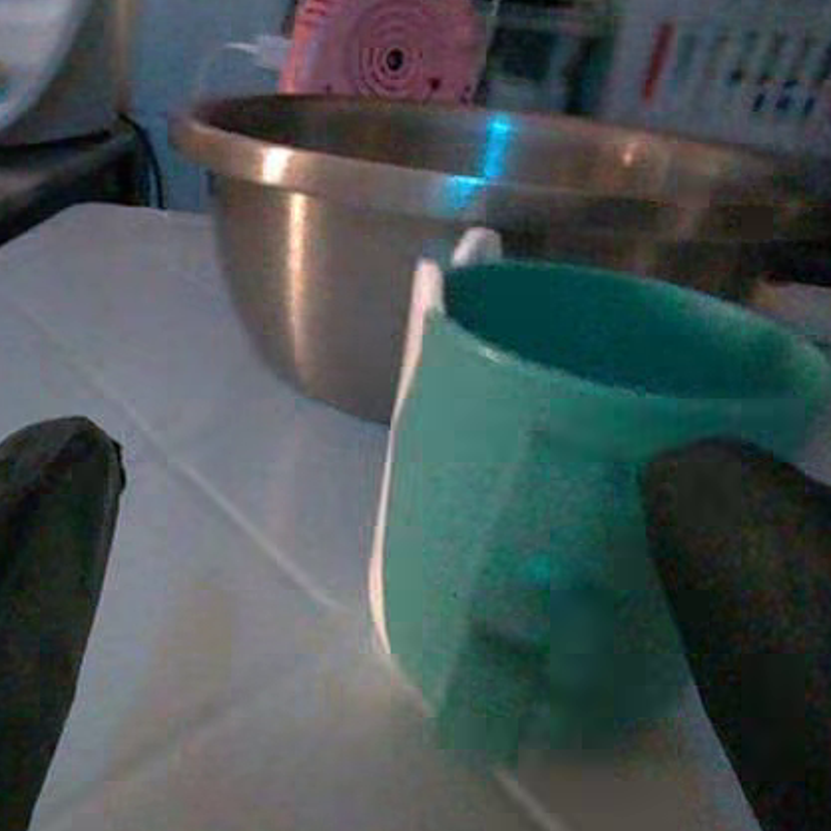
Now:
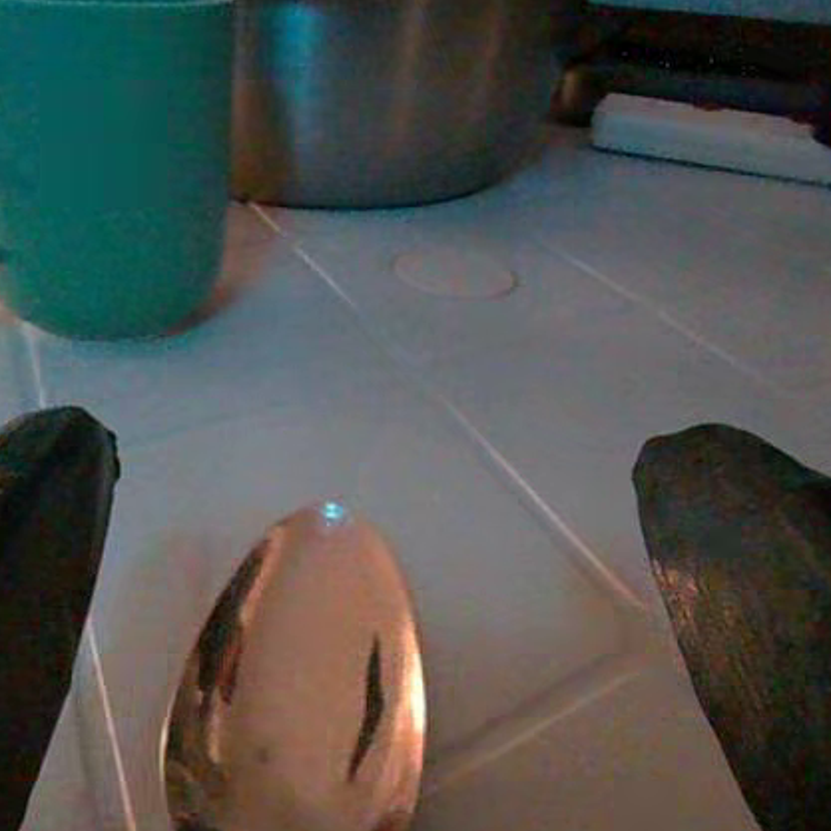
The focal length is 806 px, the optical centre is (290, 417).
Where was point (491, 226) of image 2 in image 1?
hidden
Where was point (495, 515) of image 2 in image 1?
out of view
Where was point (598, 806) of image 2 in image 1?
out of view
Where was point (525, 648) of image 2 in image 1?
out of view
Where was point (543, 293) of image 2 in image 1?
out of view
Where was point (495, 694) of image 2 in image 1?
out of view
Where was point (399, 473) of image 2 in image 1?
out of view
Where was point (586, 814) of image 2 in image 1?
out of view
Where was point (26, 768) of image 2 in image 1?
on the gripper
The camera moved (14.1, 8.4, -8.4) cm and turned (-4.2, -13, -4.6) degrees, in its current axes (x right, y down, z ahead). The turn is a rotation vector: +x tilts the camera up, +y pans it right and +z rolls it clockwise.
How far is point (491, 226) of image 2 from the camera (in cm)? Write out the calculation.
Same point in image 1: hidden, so can't triangulate
Depth by eye: about 35.0 cm
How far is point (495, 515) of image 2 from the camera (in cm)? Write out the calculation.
Same point in image 1: out of view, so can't triangulate
Depth by eye: about 18.0 cm
